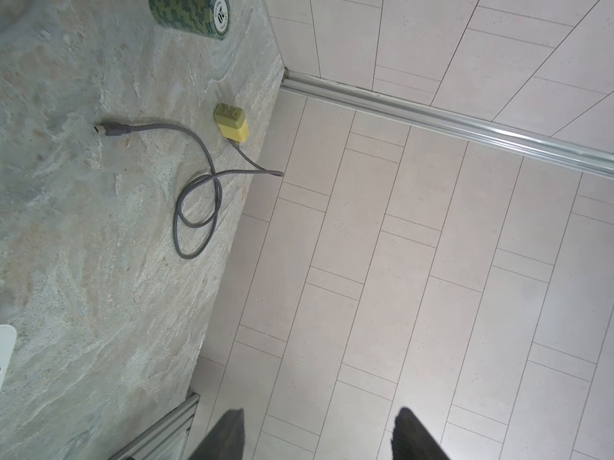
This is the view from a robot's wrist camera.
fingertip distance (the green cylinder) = 0.340 m
